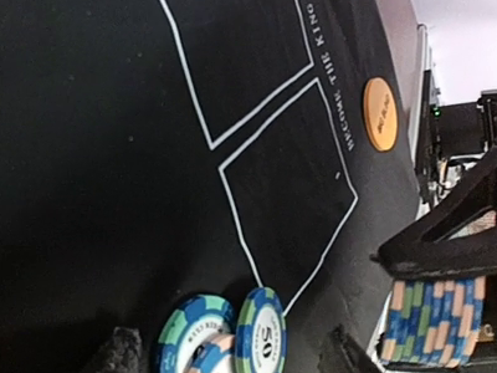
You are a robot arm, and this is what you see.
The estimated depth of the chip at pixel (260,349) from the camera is 12.6 cm.
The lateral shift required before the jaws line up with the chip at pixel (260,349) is 1.0 cm right.
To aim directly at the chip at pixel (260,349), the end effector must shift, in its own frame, down.
